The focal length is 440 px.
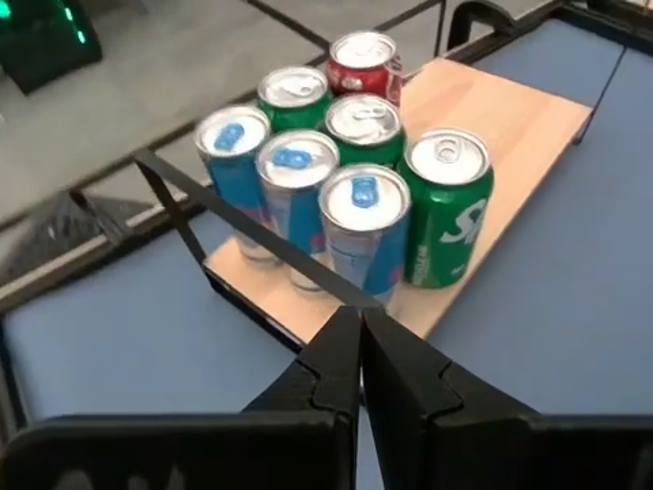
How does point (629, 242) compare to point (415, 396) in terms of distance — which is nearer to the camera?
point (415, 396)

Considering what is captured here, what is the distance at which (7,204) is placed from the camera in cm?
171.1

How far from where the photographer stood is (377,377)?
8.4cm

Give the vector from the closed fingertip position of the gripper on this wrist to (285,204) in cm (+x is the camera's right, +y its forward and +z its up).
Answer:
(-3.4, 17.2, 4.6)

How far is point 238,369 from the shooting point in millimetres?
393

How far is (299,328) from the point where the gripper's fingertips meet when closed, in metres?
0.259

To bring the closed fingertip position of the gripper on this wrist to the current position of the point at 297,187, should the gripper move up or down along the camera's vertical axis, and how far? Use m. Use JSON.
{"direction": "up", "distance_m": 0.055}

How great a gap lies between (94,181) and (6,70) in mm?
896

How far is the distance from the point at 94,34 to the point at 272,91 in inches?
95.74

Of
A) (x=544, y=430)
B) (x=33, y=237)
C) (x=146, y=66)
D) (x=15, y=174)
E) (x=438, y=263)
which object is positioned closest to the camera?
(x=544, y=430)

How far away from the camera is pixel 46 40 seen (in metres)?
2.086

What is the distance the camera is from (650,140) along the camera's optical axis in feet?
1.633

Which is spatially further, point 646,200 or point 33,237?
point 33,237

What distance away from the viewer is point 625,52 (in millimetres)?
587

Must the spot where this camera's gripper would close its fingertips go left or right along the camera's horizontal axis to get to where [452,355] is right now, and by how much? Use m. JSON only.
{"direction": "right", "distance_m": 0.102}

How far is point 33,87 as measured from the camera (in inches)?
84.63

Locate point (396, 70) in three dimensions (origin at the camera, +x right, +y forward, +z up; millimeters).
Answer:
(58, 369, 146)

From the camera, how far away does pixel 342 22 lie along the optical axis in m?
2.160

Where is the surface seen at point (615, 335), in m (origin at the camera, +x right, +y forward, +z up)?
(0.249, 0.381, -0.078)

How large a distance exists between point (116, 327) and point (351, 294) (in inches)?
12.06

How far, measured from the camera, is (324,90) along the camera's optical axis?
1.119 ft

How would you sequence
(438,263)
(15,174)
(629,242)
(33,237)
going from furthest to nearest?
(15,174) > (33,237) > (629,242) > (438,263)

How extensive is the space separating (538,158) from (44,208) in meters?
0.918

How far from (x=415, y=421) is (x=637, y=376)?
39.1cm

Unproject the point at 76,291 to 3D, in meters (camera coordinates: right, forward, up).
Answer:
(-0.262, 0.454, -0.049)

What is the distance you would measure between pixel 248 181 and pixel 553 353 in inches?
11.48

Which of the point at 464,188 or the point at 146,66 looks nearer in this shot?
the point at 464,188
